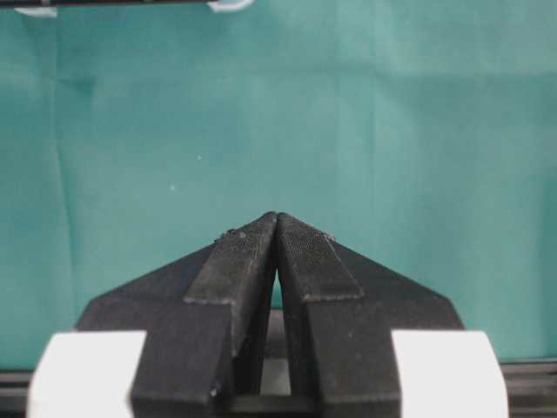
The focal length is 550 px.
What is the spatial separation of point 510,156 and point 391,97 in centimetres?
10.9

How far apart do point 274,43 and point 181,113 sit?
9.1cm

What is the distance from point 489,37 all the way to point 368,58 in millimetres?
96

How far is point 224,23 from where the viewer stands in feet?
1.400

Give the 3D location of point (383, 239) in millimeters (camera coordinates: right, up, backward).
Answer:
(94, -28, -456)

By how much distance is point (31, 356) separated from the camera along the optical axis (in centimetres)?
46.9

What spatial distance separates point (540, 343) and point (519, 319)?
0.030 metres

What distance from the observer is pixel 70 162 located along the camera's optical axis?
44.2 cm

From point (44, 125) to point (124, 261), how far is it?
126 mm

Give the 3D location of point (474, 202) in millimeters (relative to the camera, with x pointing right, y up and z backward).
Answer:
(168, 3, -452)

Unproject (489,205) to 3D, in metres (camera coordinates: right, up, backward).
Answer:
(0.181, 0.000, -0.452)

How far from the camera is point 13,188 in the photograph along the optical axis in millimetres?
445

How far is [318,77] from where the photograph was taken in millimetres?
434

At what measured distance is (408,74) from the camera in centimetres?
43.5

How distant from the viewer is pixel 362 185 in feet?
1.471

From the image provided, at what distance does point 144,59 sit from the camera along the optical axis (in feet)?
1.412

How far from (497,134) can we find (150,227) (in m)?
0.290

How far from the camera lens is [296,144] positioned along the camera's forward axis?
1.451ft
